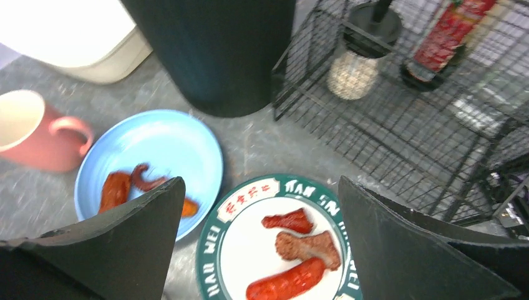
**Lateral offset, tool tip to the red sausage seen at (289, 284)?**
3.0 centimetres to the right

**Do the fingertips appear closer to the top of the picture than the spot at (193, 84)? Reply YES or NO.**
NO

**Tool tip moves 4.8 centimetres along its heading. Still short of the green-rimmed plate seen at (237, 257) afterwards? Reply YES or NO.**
NO

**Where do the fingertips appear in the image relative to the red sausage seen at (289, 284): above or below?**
above

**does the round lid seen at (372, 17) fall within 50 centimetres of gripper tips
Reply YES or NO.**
YES

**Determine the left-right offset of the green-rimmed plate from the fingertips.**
3.0 centimetres to the left

